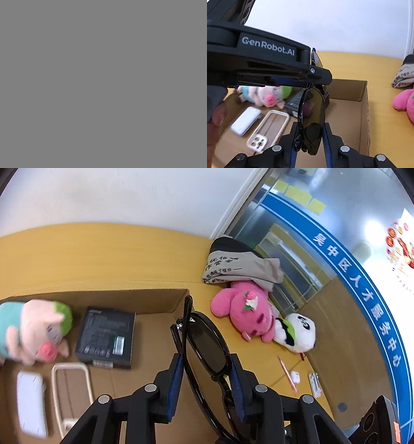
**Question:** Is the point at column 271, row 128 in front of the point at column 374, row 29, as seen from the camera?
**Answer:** Yes.

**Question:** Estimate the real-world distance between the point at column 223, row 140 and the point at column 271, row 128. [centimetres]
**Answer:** Best guess: 17.8 cm.

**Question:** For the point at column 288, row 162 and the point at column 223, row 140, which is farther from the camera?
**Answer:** The point at column 223, row 140 is deeper.

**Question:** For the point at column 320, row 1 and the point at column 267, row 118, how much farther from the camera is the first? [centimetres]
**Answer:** My estimate is 29.3 cm.

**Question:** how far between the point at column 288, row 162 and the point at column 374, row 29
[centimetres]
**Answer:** Just about 83.6 cm.

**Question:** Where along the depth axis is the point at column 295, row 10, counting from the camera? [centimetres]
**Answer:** Approximately 71.2 cm.

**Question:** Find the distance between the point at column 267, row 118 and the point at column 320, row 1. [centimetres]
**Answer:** Estimated: 72.9 cm.

